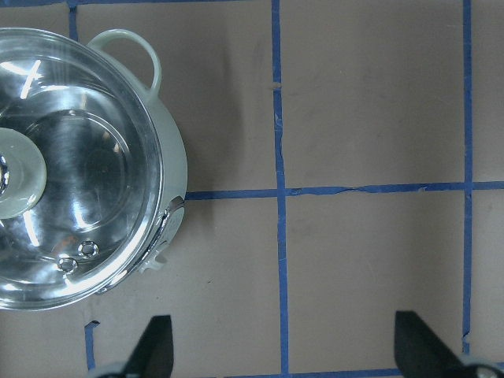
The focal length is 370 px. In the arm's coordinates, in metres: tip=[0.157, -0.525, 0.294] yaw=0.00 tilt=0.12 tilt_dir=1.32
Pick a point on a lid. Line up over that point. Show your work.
Lid: pixel (65, 98)
Where the gripper would land: (257, 235)
Offset right in the picture: about -0.204 m
Offset up in the picture: about 0.159 m
Picture right, in the arm's axes = (cos(yaw), sin(yaw)) = (cos(0.00), sin(0.00)) = (1.000, 0.000)
Picture up, in the arm's axes = (-sin(yaw), cos(yaw)) = (0.000, 1.000)
Move = offset right * picture right + offset up * picture up = -0.204 * (1.000, 0.000) + 0.159 * (0.000, 1.000) = (-0.204, 0.159) m
Target = tip + move = (0.157, -0.525) + (-0.204, 0.159) = (-0.047, -0.366) m
Length of the move = sqrt((-0.204)^2 + 0.159^2) = 0.259 m
Lined up to begin with (within 0.02 m)? 0.259 >= 0.02, so no
